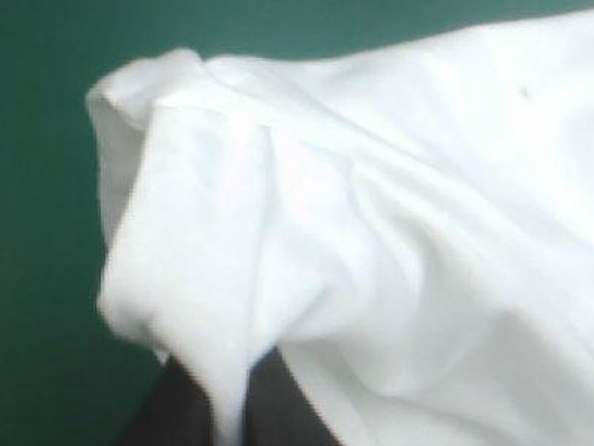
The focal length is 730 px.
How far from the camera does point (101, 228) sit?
0.232 meters

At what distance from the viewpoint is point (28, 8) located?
0.846ft

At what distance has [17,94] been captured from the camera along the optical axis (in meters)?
0.248

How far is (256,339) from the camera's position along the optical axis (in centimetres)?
10.9

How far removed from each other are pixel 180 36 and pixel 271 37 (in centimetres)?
3.2

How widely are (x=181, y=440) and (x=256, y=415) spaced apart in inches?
0.43

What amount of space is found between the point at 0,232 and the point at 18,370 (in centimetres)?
4.6

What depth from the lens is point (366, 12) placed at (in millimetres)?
243

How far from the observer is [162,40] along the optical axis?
24.8cm

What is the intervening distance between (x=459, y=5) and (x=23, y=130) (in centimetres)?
15.0

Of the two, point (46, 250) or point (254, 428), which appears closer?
point (254, 428)

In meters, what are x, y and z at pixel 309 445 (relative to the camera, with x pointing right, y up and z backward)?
(0.001, -0.025, -0.085)

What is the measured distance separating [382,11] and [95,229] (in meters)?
0.118

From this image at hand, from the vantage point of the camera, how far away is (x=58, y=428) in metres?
0.212

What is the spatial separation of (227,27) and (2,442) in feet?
0.492

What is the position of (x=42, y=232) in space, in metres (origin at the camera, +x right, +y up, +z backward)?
(-0.082, -0.003, -0.232)

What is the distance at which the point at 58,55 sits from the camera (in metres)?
0.251

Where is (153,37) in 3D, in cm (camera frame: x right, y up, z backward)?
(-4.9, 6.4, -24.9)

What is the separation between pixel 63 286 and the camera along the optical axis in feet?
0.741
